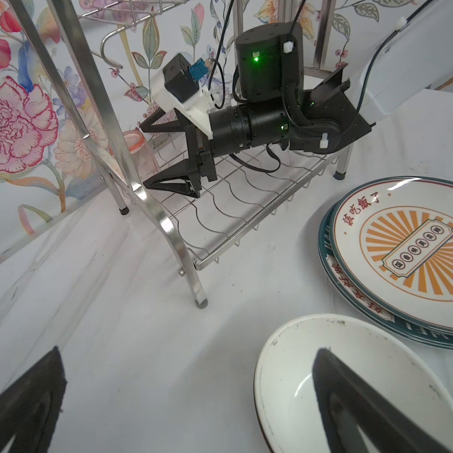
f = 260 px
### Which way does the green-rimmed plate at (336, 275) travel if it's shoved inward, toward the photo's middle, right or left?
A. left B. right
A

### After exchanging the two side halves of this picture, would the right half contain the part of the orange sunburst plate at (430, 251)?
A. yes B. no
B

